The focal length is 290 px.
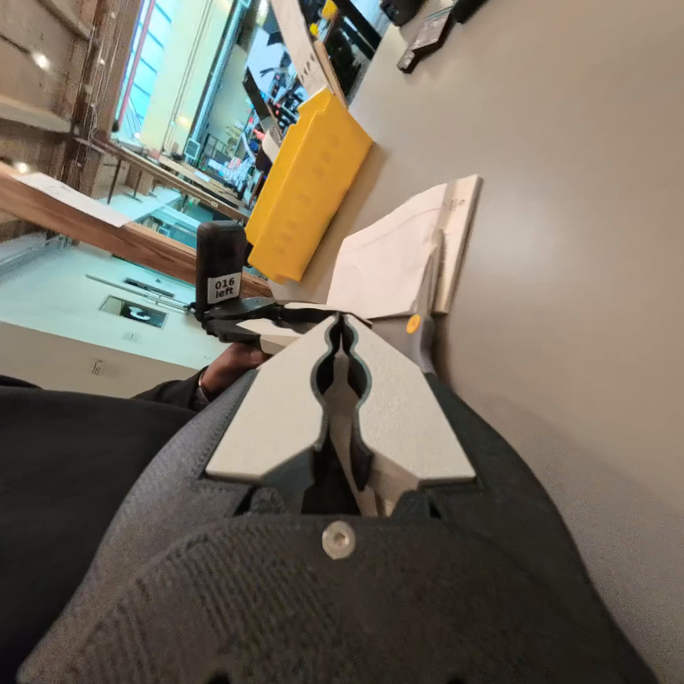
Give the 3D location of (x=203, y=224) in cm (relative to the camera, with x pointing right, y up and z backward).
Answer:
(-12.8, 10.8, -26.4)

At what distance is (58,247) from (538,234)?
696.5 centimetres

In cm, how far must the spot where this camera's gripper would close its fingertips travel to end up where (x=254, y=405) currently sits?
8.2

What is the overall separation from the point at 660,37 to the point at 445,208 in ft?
0.476

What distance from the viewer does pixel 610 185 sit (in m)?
0.165

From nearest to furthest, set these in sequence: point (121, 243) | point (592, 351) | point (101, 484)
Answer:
point (592, 351) → point (101, 484) → point (121, 243)

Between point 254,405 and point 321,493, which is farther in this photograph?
point 321,493

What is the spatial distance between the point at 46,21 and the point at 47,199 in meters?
4.437

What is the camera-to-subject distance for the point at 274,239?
487mm

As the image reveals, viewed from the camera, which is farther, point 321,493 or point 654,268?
point 321,493

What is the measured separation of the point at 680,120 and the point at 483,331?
0.465ft

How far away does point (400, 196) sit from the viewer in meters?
0.351

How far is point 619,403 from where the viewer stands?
133 mm

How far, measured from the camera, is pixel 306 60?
1.042m

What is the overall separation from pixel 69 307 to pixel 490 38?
515.0cm

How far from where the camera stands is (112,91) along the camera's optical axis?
4.536 metres

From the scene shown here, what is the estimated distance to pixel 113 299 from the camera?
14.425ft

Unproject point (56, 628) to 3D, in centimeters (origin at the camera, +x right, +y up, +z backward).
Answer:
(-4.4, -4.4, -4.4)

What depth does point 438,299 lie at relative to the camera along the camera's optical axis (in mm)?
242

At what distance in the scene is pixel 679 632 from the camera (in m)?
0.101

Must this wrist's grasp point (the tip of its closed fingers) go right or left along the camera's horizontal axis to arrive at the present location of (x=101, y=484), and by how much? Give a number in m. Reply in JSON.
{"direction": "left", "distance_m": 0.195}

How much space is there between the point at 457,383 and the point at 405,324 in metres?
0.080

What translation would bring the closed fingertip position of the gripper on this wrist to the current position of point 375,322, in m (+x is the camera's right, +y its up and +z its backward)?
(0.036, 0.007, -0.154)

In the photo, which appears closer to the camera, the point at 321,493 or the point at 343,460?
the point at 321,493

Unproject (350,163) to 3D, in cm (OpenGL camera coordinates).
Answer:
(1.3, 29.3, -47.1)

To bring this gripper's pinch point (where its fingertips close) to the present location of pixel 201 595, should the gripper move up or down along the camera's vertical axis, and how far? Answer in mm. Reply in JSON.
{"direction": "down", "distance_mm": 53}

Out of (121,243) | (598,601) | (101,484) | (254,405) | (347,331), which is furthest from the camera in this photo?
(121,243)
